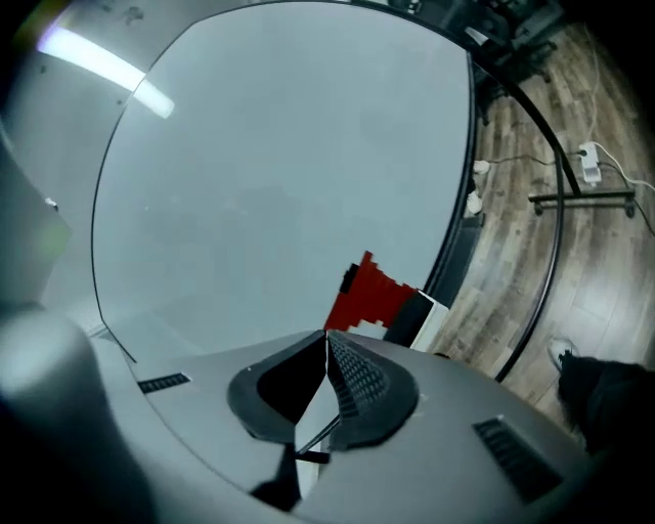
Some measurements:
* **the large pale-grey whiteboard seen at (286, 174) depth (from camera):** 14.9 centimeters
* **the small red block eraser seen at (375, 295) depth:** 17.1 centimeters
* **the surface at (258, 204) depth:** 15.2 centimeters
